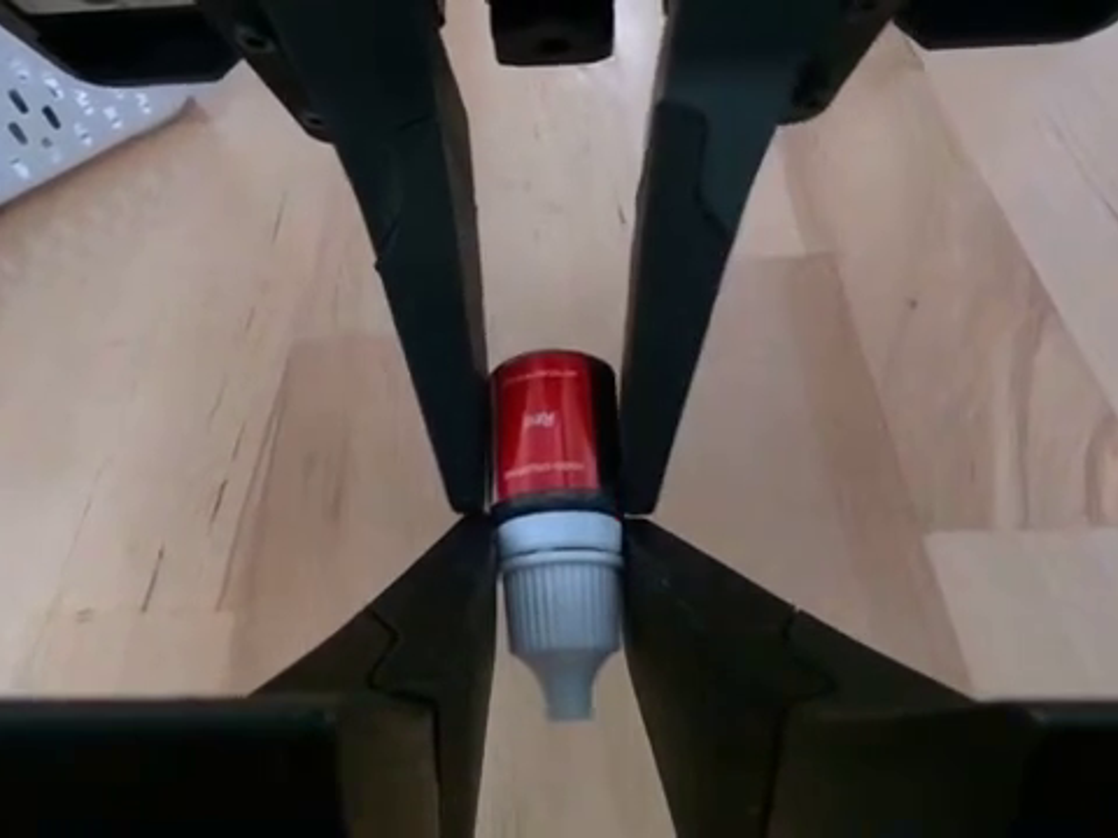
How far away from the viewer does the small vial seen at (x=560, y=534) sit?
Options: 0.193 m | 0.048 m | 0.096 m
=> 0.096 m
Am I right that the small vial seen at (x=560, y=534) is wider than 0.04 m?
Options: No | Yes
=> No
